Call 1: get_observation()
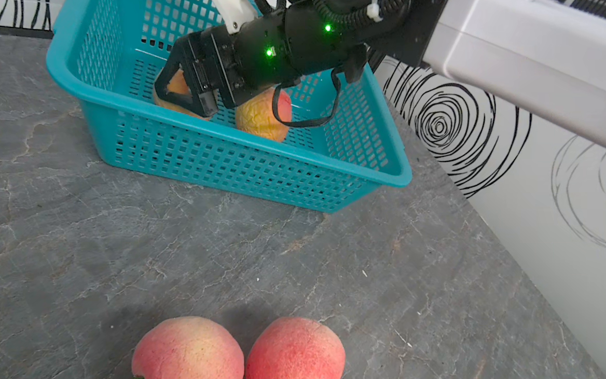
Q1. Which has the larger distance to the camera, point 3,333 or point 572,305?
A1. The farther one is point 572,305.

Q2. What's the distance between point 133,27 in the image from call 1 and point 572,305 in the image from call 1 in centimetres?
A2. Around 79.3 cm, point to point.

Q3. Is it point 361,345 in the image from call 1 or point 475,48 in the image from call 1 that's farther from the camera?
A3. Farther: point 361,345 in the image from call 1

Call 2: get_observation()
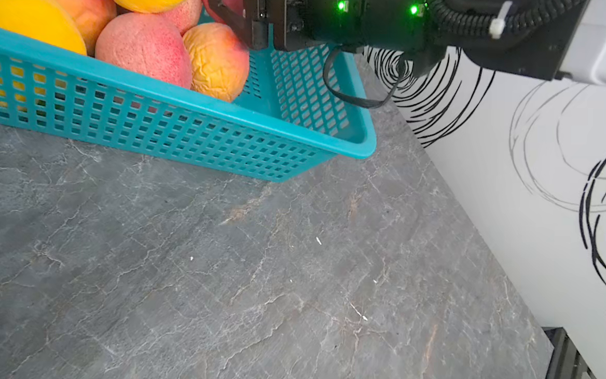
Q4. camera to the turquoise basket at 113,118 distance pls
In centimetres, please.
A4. Depth: 24.9 cm.

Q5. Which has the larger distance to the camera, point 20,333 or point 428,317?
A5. My answer is point 428,317.

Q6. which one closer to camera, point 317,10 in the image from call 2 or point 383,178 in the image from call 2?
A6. Point 317,10 in the image from call 2, I think.

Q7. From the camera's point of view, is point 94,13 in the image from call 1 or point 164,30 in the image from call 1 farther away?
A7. Looks like point 164,30 in the image from call 1.

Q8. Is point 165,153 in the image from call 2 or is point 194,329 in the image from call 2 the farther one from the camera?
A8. Point 165,153 in the image from call 2 lies farther out.

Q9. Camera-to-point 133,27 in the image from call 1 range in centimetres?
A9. About 44.8 cm.

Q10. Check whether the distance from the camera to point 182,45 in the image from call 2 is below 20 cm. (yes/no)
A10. no

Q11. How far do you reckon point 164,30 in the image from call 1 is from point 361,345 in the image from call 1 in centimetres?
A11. I get 43.7 cm.

